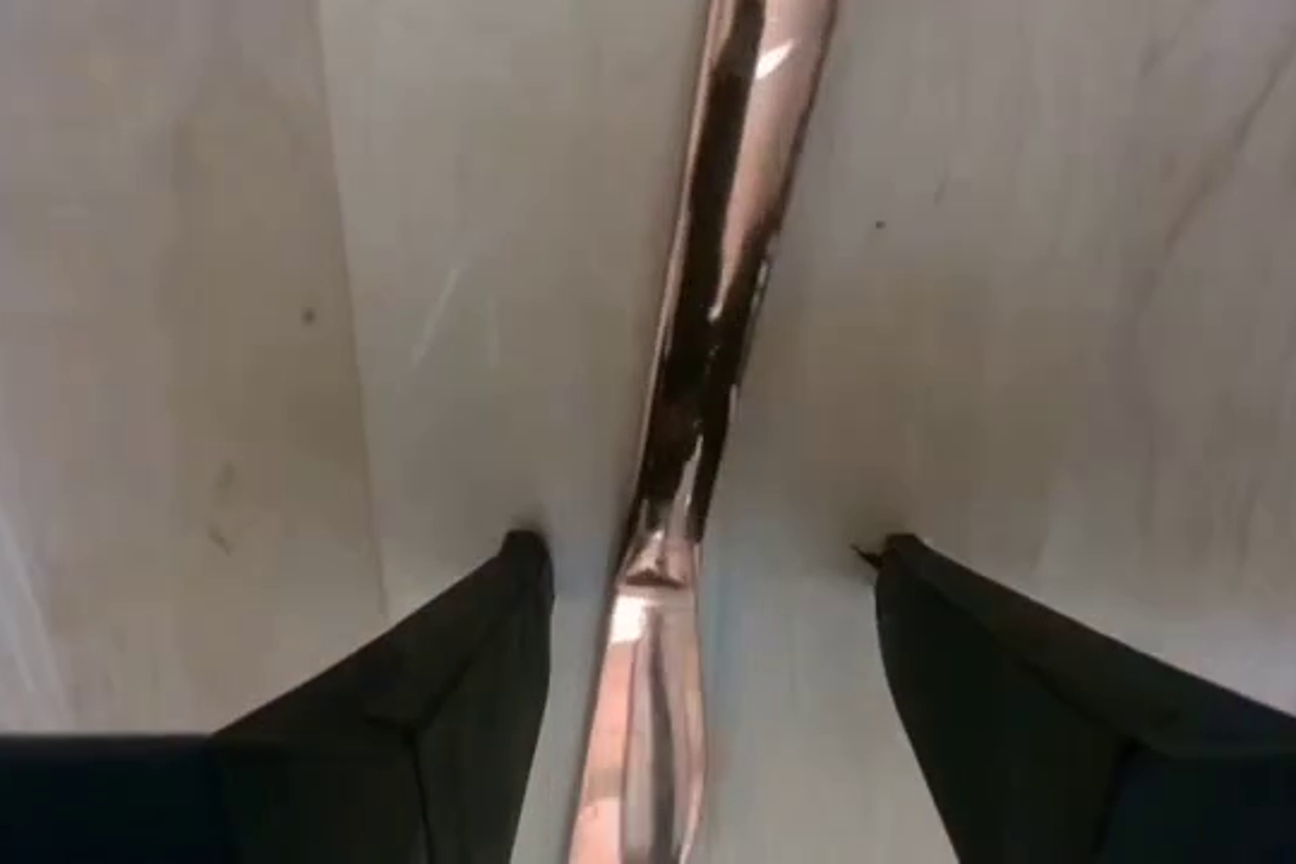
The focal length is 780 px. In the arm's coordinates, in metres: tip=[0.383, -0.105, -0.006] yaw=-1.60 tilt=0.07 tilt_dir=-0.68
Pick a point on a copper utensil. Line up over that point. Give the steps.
Copper utensil: at (697, 411)
Going straight down, the gripper lands at: (705, 559)
Gap right in the image ≈ -0.003 m
Gap up in the image ≈ 0.022 m
Image right, in the arm's axes = (cos(yaw), sin(yaw)) = (cos(-1.60), sin(-1.60)) = (-0.029, -1.000)
Image up, in the arm's axes = (-sin(yaw), cos(yaw)) = (1.000, -0.029)
Move = gap right × image right + gap up × image up = -0.003 × (-0.029, -1.000) + 0.022 × (1.000, -0.029) = (0.022, 0.002) m
Goal = tip + move = (0.383, -0.105) + (0.022, 0.002) = (0.405, -0.103) m
Length of the move = √(0.022² + 0.002²) = 0.022 m
Already lined up (within 0.02 m)? 0.022 ≥ 0.02, so no
